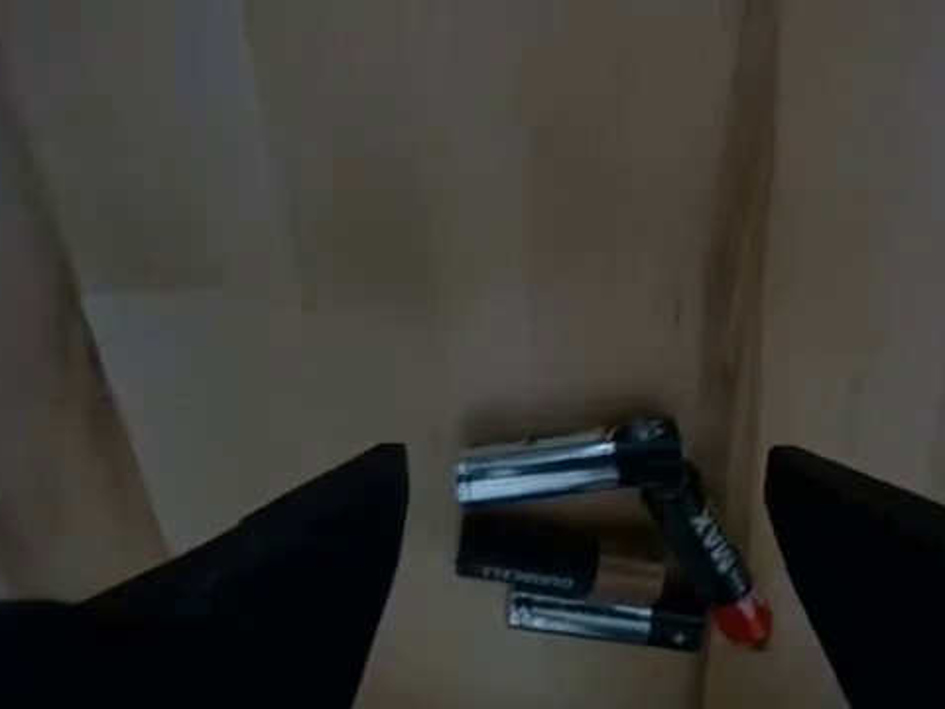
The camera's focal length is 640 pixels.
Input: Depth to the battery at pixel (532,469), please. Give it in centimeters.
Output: about 13.1 centimeters
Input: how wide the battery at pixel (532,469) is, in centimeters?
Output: about 1.2 centimeters
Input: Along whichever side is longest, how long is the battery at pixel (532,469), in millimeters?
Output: about 47 millimeters
